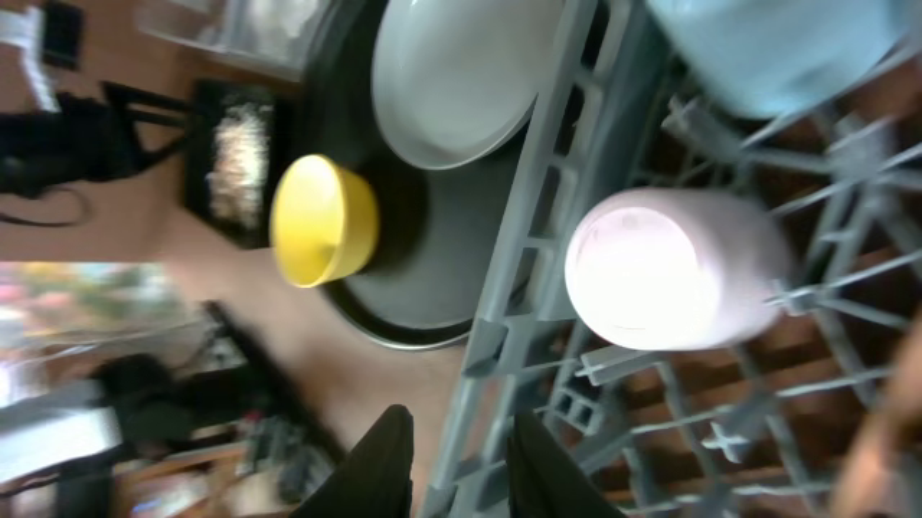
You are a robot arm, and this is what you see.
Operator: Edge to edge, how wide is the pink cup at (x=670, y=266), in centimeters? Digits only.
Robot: 6.1
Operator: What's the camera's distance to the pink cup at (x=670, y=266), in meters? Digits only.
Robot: 0.160
